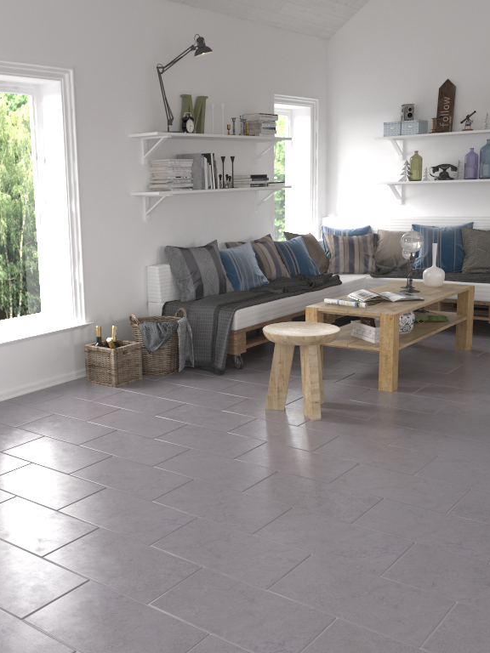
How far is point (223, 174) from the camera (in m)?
6.12
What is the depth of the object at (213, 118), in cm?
604.7
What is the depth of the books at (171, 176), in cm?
566.2
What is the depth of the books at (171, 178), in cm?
566.0
